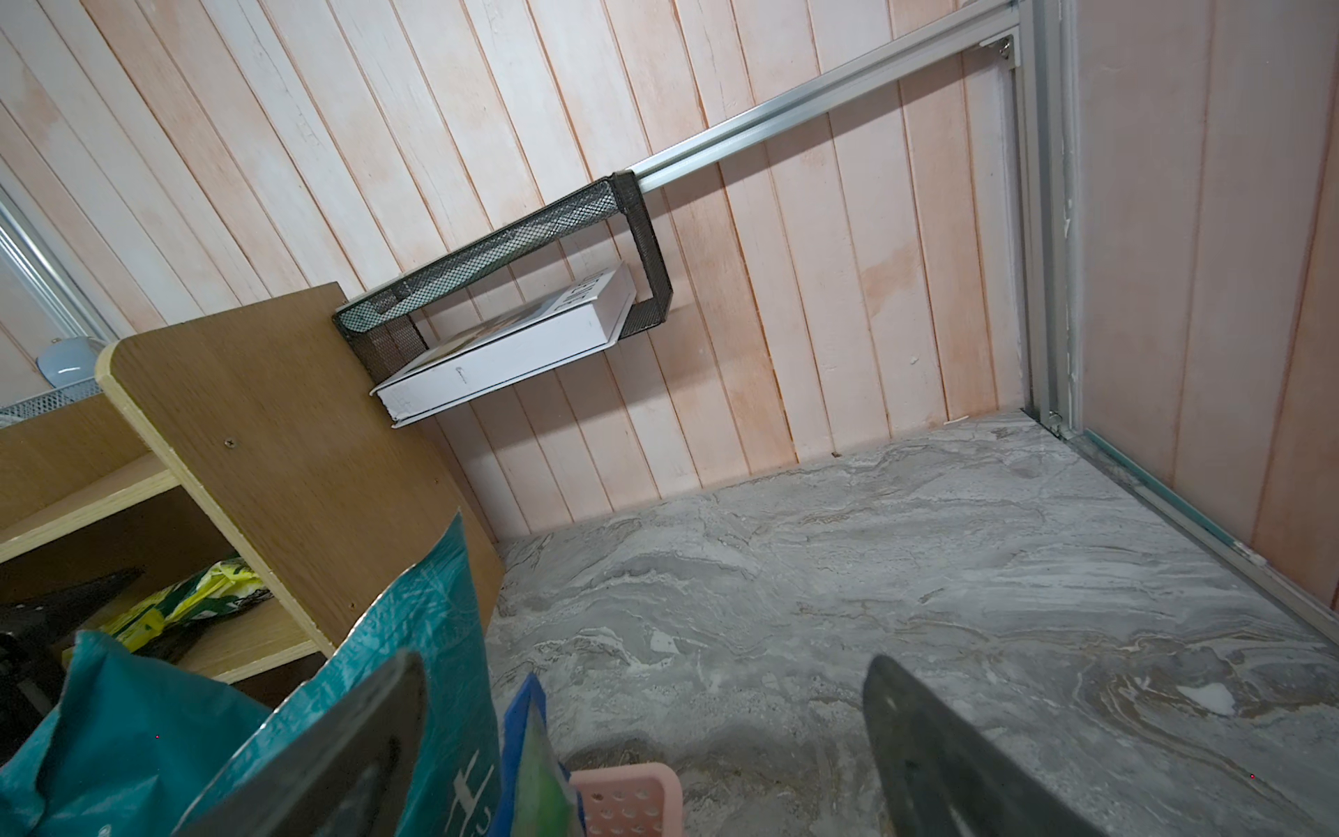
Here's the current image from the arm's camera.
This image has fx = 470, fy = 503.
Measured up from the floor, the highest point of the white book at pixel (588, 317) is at 293 millimeters.
